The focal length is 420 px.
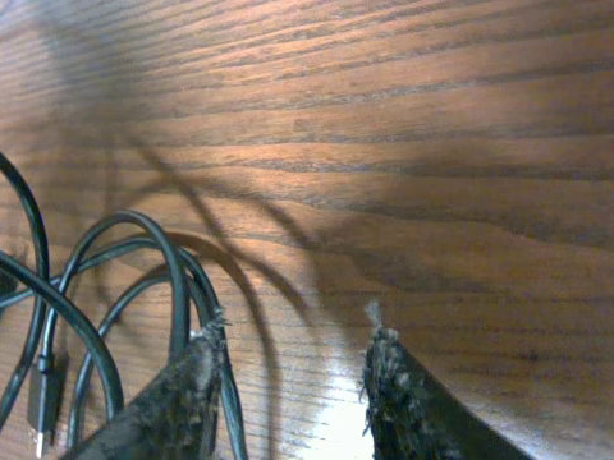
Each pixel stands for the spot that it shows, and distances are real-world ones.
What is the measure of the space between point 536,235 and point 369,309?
0.168 feet

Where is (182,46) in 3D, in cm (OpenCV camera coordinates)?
(-5.4, -7.9, 17.4)

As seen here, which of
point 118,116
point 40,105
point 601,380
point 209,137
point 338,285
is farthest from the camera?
point 40,105

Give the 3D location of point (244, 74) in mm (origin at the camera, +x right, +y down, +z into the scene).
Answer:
(-24, -60, 160)

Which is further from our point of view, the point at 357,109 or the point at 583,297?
the point at 357,109

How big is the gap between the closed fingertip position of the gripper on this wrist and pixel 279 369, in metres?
0.048

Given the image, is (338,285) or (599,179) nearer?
(599,179)

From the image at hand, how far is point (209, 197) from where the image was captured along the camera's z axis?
160 mm

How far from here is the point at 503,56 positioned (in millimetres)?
124

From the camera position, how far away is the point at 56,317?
0.607 feet

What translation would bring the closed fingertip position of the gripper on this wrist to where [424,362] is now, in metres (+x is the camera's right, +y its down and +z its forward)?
(0.041, 0.004, 0.029)

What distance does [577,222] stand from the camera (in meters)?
0.113

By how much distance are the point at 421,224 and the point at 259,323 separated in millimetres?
65

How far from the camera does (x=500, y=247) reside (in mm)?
119

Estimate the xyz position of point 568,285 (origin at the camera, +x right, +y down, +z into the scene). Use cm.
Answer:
(6.8, 1.4, 11.2)

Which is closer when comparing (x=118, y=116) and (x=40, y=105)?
(x=118, y=116)

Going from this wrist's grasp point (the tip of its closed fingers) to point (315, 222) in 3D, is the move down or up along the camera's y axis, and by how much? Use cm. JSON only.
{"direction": "up", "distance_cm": 3.7}

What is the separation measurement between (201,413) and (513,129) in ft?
0.363

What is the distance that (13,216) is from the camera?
20.9 centimetres

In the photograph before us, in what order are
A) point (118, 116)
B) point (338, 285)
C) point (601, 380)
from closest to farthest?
1. point (601, 380)
2. point (338, 285)
3. point (118, 116)

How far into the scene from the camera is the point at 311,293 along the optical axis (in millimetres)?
140

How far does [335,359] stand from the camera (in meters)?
0.134

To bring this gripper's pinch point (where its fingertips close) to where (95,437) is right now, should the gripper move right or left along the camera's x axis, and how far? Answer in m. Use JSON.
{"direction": "left", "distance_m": 0.024}

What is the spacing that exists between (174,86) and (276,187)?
2.74 inches

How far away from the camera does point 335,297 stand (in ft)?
0.447

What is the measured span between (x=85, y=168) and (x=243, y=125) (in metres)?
0.089

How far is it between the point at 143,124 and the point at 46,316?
3.95 inches
